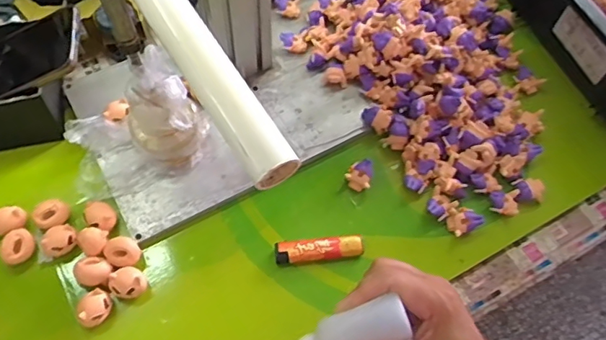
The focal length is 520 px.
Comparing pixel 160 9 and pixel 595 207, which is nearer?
pixel 160 9

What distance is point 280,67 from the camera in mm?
575

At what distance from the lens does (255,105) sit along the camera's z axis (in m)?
0.211

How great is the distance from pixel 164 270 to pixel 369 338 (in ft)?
0.673

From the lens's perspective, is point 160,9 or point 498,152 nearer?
point 160,9

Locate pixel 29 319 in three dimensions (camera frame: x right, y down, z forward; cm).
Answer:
(-22.8, 12.5, 43.7)

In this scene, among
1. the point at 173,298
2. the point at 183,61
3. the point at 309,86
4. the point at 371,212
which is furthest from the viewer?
the point at 309,86

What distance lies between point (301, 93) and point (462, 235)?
8.63 inches

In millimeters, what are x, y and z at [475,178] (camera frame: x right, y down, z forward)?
(166, 8, 503)

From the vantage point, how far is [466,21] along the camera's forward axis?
581 mm

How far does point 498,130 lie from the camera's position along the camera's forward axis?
0.512 m

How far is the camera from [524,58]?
575mm

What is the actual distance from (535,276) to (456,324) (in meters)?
0.175

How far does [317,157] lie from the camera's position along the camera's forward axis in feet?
1.732

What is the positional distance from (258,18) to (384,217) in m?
0.226

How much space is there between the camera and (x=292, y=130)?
1.768 ft

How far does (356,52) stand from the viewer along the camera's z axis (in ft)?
1.797

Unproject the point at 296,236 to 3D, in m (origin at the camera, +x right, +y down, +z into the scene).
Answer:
(-0.006, 0.063, 0.493)

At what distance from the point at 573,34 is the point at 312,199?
318 mm

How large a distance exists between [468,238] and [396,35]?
21.2cm

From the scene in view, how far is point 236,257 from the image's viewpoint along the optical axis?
0.473 m

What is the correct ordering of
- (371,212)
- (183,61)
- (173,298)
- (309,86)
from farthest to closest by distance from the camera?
(309,86) > (371,212) > (173,298) > (183,61)

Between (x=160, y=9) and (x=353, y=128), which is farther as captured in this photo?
(x=353, y=128)
